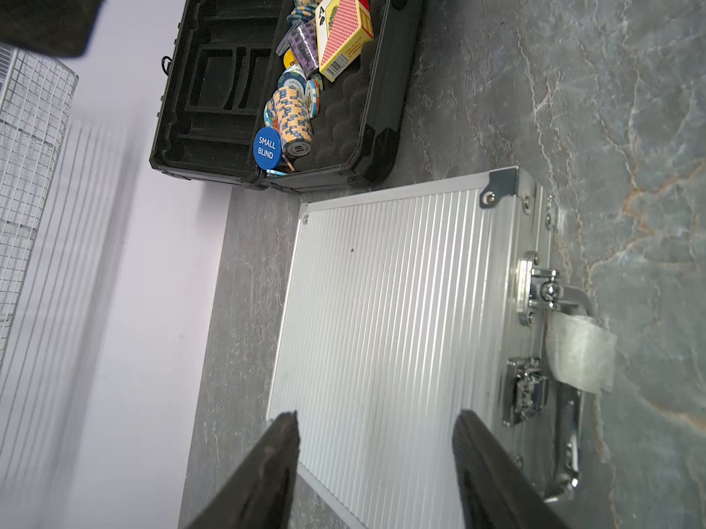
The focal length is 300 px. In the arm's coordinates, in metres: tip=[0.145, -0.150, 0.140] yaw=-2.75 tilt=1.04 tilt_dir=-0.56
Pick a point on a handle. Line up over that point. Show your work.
Handle: pixel (567, 439)
Going straight down, the gripper lands at: (482, 403)
Error right in the picture: about 0.021 m
Error up in the picture: about -0.020 m
Picture right, in the arm's axes = (cos(yaw), sin(yaw)) = (cos(-2.75), sin(-2.75)) = (-0.924, -0.382)
Picture up, in the arm's axes = (-sin(yaw), cos(yaw)) = (0.382, -0.924)
Move = error right * picture right + error up * picture up = 0.021 * (-0.924, -0.382) + (-0.020) * (0.382, -0.924) = (-0.027, 0.010) m
Goal = tip + move = (0.145, -0.150) + (-0.027, 0.010) = (0.118, -0.140) m
Length of the move = sqrt((-0.027)^2 + 0.010^2) = 0.029 m
Lined up before the move (within 0.02 m)? 0.029 >= 0.02, so no
